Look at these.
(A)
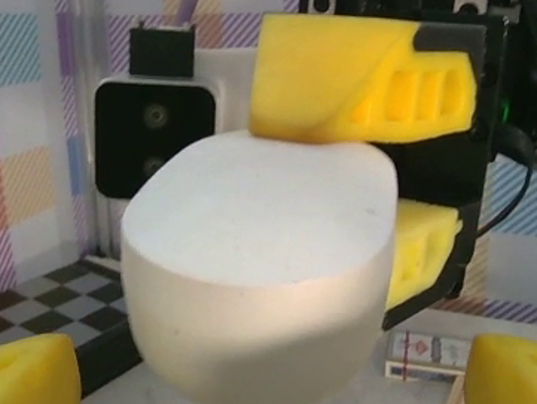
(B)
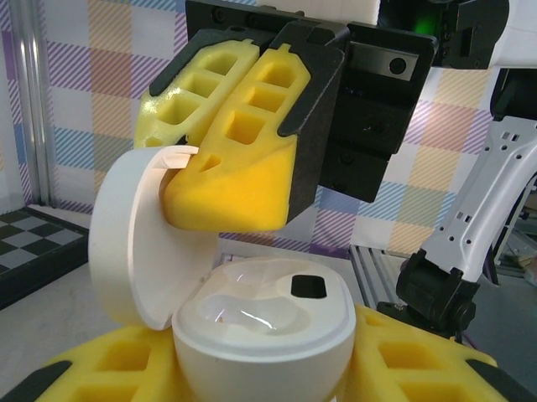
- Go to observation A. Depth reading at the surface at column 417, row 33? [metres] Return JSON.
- {"answer_m": 0.115}
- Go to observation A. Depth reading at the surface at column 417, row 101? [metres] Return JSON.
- {"answer_m": 0.123}
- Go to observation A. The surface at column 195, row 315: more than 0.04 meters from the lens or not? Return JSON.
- {"answer": true}
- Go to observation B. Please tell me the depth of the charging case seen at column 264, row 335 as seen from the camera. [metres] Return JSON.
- {"answer_m": 0.059}
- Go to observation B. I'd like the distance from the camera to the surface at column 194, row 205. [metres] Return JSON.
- {"answer_m": 0.079}
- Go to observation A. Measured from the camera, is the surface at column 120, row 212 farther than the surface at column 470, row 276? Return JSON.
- {"answer": true}
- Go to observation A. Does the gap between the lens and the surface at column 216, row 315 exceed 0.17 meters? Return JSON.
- {"answer": false}
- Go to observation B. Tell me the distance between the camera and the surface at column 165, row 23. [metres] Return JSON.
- {"answer_m": 0.643}
